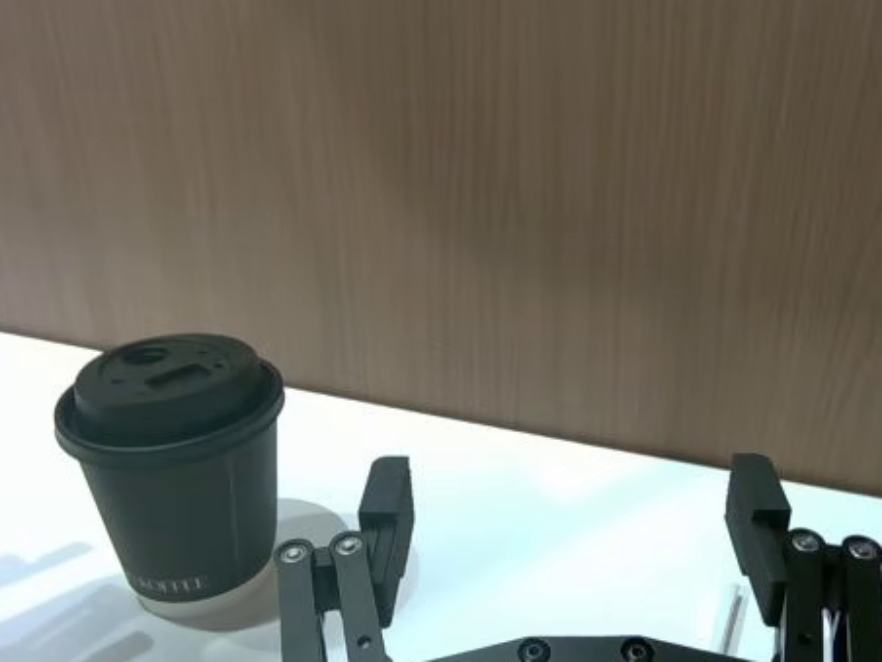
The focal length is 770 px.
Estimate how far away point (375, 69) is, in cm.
43.2
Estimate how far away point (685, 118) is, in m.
0.39
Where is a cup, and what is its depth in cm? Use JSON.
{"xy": [164, 422], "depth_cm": 29.3}
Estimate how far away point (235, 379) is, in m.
0.31
